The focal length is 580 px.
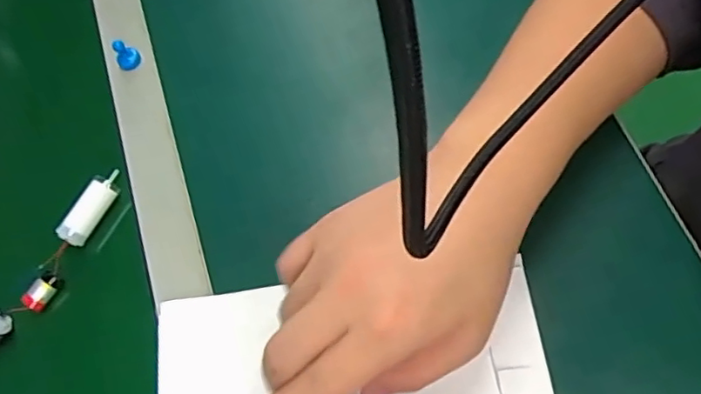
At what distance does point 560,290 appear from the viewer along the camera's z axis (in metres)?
0.369

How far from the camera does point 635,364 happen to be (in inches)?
13.82

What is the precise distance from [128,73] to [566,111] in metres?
0.338

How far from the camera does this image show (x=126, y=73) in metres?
0.472

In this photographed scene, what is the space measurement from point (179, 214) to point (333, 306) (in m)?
0.197

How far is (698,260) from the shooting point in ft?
1.152

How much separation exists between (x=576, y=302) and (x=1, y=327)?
387mm

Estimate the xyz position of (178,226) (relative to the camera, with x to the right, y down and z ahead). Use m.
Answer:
(-0.124, 0.021, 0.415)

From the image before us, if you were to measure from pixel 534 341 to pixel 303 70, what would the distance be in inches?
10.22

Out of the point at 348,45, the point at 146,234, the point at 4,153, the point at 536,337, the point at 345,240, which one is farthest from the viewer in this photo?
the point at 4,153

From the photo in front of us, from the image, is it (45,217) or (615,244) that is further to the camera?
(45,217)

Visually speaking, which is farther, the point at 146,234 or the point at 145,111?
the point at 145,111

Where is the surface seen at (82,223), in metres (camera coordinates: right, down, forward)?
(-0.196, 0.020, 0.420)

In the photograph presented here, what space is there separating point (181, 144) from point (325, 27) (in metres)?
0.147

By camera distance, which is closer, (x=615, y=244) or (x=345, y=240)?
(x=345, y=240)

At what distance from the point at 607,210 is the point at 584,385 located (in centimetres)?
10.8

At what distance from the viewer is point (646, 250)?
35.9cm

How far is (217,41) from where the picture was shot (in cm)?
47.7

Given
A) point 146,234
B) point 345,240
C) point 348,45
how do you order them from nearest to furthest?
point 345,240
point 146,234
point 348,45

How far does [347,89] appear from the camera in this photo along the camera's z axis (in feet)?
1.433

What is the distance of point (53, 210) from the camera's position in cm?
68.7

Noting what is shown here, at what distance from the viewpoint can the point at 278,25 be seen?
47.6cm

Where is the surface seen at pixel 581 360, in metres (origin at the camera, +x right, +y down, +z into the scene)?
(0.141, 0.100, 0.358)
